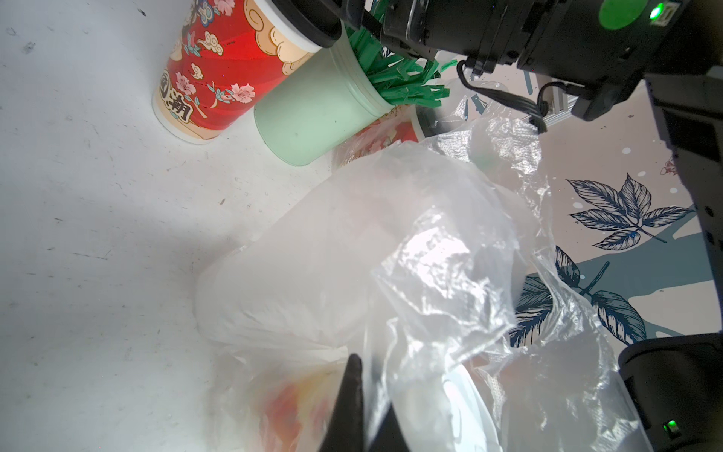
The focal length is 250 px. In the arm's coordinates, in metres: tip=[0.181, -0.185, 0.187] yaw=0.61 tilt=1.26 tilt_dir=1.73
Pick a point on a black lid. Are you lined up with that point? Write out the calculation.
Black lid: pixel (314, 21)
Spot straight below the gripper: (165, 377)
Error right in the picture ≈ -0.044 m (measured parallel to the ground, though from here the point appears right of the landing spot)
Error up in the picture ≈ 0.174 m
Picture right, in the arm's axes = (cos(yaw), sin(yaw)) = (cos(0.61), sin(0.61)) = (0.820, 0.573)
Picture up, in the arm's axes = (-sin(yaw), cos(yaw)) = (-0.573, 0.820)
Move = error right · picture right + error up · picture up = -0.044 · (0.820, 0.573) + 0.174 · (-0.573, 0.820) = (-0.136, 0.117) m
Target = tip + move = (0.181, -0.185) + (-0.136, 0.117) = (0.045, -0.068) m
Distance to move = √((-0.136)² + 0.117²) = 0.179 m
Lined up (within 0.02 m)? 0.179 ≥ 0.02, so no
